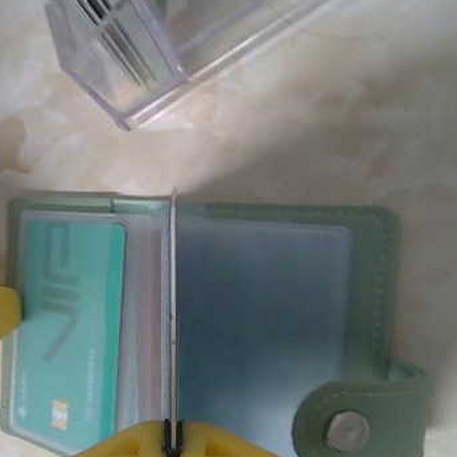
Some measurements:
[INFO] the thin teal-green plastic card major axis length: 3.6 inches
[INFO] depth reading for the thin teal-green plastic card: 7.9 inches
